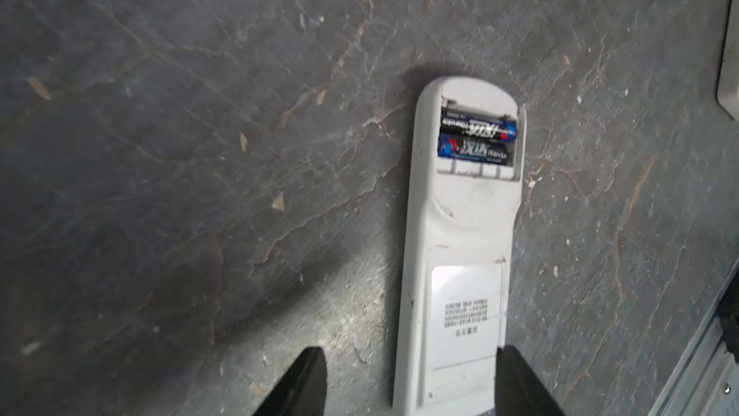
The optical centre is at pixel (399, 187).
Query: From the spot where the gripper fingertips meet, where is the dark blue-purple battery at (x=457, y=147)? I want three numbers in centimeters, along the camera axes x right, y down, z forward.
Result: (2.3, -6.5, 4.9)
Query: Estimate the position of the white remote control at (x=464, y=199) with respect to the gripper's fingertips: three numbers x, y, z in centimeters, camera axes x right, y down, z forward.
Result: (2.6, -4.3, 5.1)
